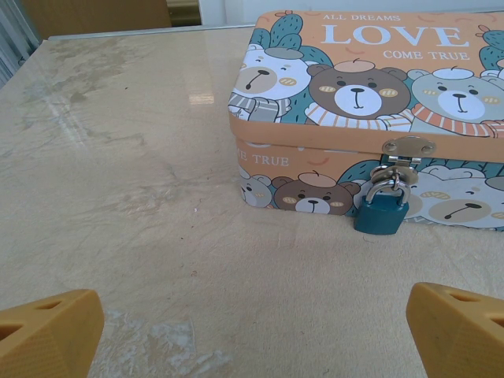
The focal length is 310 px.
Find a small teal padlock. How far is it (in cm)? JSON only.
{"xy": [382, 213], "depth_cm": 16.9}
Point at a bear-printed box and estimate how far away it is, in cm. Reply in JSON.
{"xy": [333, 90], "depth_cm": 15.6}
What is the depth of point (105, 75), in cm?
32.3
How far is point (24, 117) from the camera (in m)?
0.282
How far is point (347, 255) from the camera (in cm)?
17.6
